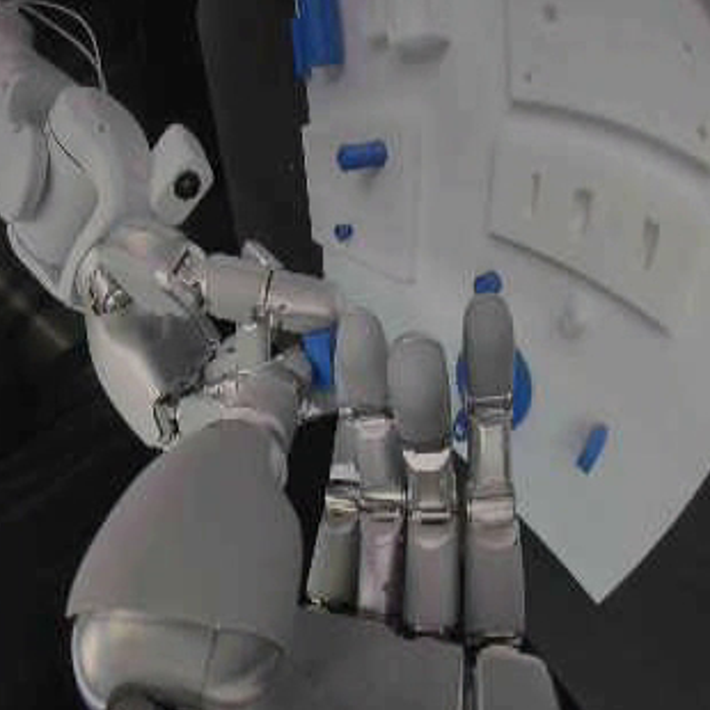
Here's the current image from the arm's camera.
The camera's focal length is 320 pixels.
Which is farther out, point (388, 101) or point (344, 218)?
Point (344, 218).
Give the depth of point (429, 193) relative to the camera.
22.0 centimetres.
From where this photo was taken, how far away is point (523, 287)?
18.6 centimetres.
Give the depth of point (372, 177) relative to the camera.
24.5 centimetres.
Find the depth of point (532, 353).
19.3 centimetres.
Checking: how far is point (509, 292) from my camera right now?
19.6 centimetres.
